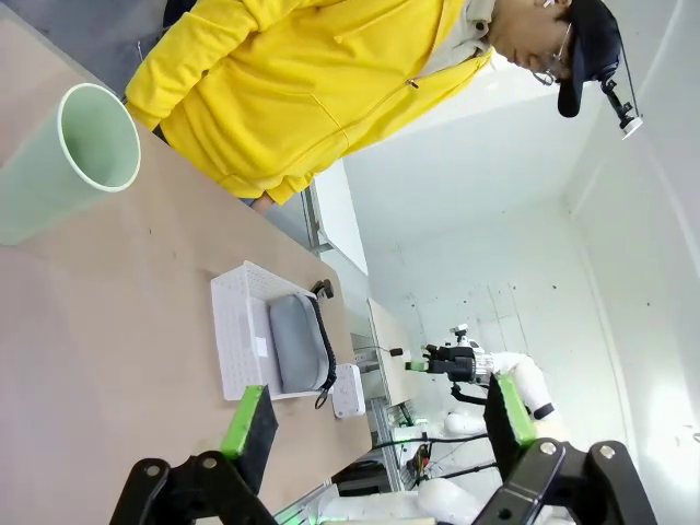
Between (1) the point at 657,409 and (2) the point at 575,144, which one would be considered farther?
(2) the point at 575,144

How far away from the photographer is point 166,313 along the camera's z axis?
485 mm

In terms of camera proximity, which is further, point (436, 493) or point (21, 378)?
point (436, 493)

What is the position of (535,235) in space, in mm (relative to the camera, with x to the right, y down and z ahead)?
(1783, -466, 3681)

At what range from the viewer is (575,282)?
3433mm

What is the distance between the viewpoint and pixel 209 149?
2.221 ft

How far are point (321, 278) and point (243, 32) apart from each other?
2.429 feet

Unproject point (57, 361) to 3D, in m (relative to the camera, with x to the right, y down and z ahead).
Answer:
(-0.290, 0.076, 0.298)

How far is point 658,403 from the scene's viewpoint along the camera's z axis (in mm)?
2341

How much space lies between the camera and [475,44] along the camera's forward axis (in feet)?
1.983

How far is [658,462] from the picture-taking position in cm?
231.6

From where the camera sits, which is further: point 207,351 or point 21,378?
point 207,351

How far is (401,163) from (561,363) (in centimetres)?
229.5

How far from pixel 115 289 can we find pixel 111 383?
112 mm

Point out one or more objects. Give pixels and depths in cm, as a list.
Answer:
- cup (66, 164): 20.0 cm

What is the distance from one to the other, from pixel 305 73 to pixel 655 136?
2.390m

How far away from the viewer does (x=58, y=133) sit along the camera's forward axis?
19.2cm

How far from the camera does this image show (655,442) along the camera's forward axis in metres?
2.382
